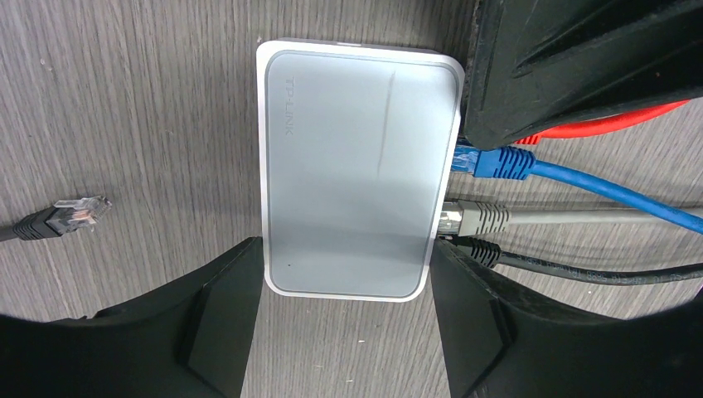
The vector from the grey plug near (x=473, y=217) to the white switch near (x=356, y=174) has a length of 5.5 cm.
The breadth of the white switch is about 6.8 cm.
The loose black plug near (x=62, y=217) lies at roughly 14.5 cm from the camera.
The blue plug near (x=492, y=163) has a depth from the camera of 13.7 cm.
